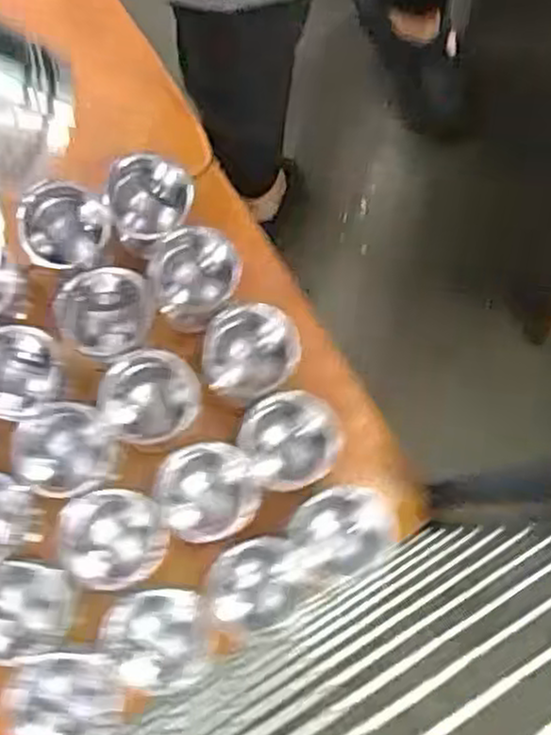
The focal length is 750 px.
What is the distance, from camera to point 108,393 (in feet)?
2.362

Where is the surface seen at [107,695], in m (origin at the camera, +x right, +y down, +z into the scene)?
(-0.148, 0.289, 0.654)

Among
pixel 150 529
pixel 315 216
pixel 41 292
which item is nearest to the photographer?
pixel 150 529

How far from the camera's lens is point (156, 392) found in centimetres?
75.3

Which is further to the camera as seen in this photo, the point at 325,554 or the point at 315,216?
the point at 315,216

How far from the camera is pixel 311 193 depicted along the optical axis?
1137 mm

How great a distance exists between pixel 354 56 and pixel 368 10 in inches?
2.60

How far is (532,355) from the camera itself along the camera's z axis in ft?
3.808

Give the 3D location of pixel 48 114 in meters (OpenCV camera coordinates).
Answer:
(-0.126, -0.140, 0.411)

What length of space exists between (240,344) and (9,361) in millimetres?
238

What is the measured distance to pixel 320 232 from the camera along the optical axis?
114.3 cm

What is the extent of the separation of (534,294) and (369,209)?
288 mm

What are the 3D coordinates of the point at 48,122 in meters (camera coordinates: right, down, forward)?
(-0.126, -0.137, 0.412)

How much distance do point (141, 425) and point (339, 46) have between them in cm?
68.1

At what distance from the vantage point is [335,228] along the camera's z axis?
1.150 meters

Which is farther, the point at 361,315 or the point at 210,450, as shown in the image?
the point at 361,315

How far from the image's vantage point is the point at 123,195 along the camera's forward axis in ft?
2.563

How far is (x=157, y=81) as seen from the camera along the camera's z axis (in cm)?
98.5

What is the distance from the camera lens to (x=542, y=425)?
3.734ft

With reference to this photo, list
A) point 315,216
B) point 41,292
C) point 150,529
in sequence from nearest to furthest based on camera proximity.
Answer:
point 150,529 → point 41,292 → point 315,216

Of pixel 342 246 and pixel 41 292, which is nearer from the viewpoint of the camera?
pixel 41 292

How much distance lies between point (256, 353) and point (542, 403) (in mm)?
575

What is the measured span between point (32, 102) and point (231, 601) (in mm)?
482
